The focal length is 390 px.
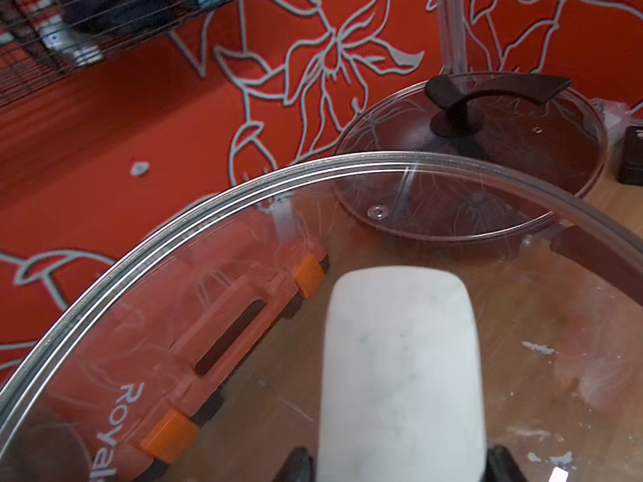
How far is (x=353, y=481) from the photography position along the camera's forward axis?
80mm

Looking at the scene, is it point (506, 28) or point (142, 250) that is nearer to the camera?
point (142, 250)

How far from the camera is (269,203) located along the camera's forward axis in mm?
206

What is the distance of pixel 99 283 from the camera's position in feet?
0.618

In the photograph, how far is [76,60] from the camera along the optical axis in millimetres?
347

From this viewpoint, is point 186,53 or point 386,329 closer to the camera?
point 386,329

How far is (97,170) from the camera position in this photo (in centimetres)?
48.8

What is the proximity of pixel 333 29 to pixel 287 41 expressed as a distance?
0.275ft

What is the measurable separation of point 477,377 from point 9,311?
0.542 meters

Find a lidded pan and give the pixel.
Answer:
[512,177]

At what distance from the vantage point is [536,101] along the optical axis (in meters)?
0.294

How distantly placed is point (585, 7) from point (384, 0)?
1.033 feet

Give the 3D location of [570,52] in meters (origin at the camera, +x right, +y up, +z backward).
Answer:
(0.413, 0.295, -0.579)

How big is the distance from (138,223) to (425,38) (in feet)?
1.882

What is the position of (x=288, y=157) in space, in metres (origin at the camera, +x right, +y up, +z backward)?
(-0.046, 0.122, -0.632)

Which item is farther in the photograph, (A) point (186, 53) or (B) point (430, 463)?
(A) point (186, 53)

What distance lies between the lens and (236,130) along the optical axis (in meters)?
0.571

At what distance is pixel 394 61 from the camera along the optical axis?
69.4cm
